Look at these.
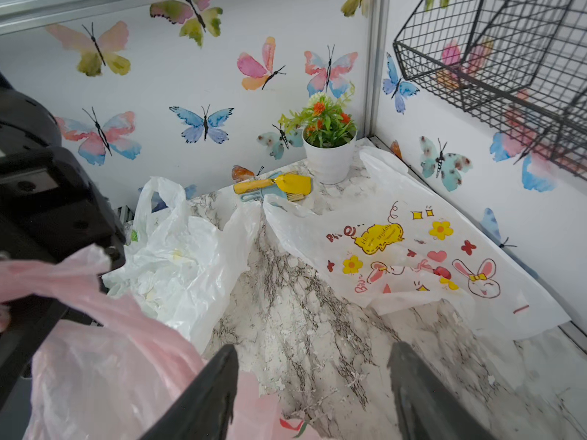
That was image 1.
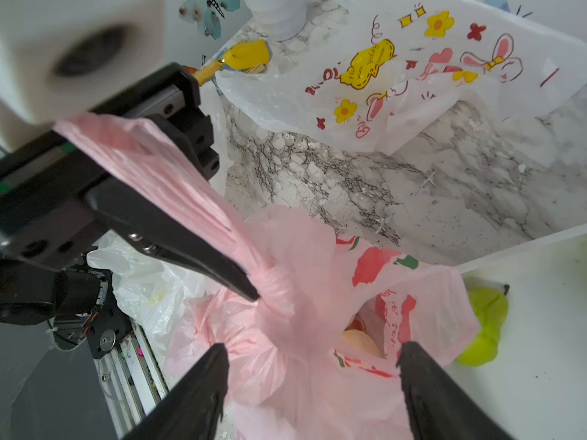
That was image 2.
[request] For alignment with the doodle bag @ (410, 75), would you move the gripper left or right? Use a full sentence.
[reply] The doodle bag @ (410, 75) is positioned to the gripper's right.
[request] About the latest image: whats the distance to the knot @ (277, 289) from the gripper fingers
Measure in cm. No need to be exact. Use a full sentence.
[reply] The separation between the fingertips and the knot @ (277, 289) measures 3 cm.
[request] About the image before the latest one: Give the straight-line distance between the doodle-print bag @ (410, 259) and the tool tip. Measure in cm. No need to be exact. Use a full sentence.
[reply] The doodle-print bag @ (410, 259) sits 34 cm from the gripper's fingertips.
